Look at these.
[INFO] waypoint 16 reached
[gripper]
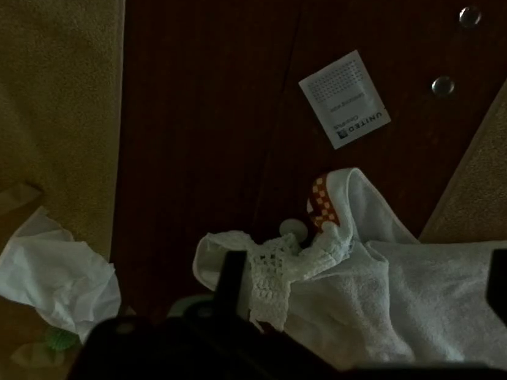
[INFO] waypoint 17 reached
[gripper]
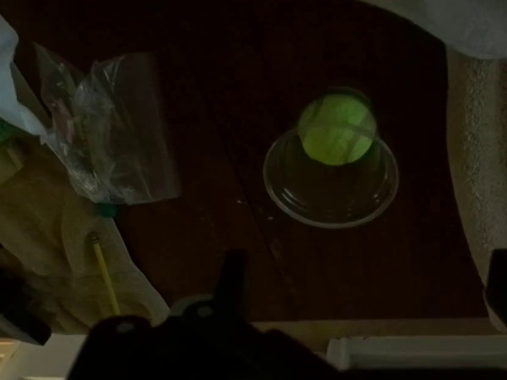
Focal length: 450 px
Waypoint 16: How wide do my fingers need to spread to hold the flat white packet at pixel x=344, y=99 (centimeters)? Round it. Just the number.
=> 6
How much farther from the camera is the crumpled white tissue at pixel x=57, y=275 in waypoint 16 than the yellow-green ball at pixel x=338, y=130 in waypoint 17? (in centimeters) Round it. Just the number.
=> 19
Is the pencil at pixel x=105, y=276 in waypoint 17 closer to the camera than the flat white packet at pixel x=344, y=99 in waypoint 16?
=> no
